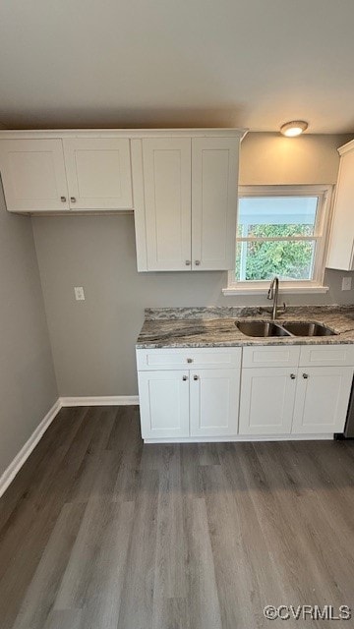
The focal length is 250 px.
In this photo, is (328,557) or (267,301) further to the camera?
(267,301)

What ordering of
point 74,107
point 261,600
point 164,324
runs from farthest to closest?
point 164,324
point 74,107
point 261,600

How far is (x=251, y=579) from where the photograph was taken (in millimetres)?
1212

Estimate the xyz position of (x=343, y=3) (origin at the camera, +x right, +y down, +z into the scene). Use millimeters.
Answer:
(641, -1197, 975)

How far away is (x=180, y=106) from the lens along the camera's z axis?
163cm

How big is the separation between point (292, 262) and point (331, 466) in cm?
166

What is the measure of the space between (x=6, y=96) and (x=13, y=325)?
145cm

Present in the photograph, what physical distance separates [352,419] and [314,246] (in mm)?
1487

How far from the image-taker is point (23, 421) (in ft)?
6.51

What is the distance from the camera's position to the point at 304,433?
2.03m

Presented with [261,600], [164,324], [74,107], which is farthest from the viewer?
[164,324]

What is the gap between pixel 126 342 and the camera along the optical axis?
8.00 feet

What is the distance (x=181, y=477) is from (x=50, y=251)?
2.08m

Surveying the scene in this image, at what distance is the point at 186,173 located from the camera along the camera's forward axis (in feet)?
5.93

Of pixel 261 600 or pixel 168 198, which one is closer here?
pixel 261 600

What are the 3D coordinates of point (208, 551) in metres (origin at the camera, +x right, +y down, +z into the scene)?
(0.17, 1.24, 1.33)

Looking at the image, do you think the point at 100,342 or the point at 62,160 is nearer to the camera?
the point at 62,160

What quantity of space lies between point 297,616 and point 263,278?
83.1 inches

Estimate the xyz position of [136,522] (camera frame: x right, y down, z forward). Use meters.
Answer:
(-0.24, 1.21, 1.47)

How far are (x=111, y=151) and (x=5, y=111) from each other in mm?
698

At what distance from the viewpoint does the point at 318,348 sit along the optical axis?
5.94ft

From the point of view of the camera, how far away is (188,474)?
178 cm

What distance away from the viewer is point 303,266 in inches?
93.2
